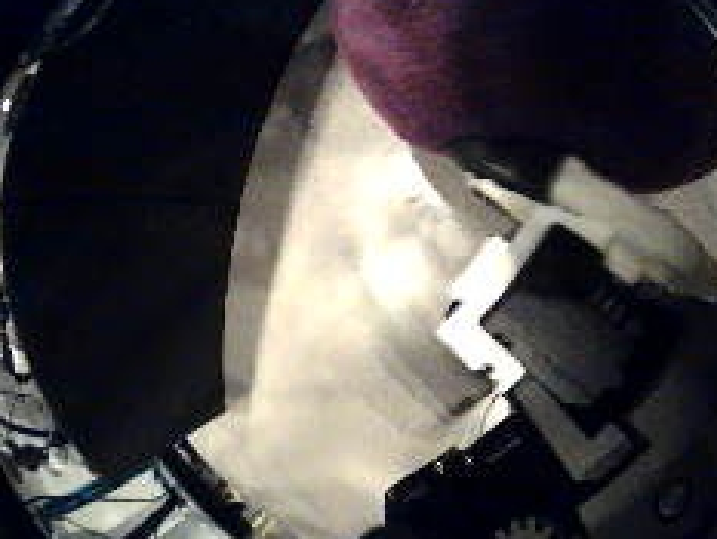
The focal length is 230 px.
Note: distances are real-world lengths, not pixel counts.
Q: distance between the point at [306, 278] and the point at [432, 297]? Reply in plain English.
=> The distance of the point at [306, 278] from the point at [432, 297] is about 6.7 cm.
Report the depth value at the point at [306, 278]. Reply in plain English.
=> From the look of it, the point at [306, 278] is 12.5 cm from the camera.
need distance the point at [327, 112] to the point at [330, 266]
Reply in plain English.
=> The direct distance between the point at [327, 112] and the point at [330, 266] works out to 8.2 cm.
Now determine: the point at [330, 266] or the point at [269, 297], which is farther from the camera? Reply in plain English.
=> In terms of distance to the camera, between the point at [330, 266] and the point at [269, 297] the larger belongs to the point at [269, 297].
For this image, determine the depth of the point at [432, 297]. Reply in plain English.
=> The depth of the point at [432, 297] is 9.8 cm.
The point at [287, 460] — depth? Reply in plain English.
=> Looking through the camera, the point at [287, 460] is about 15.8 cm away.
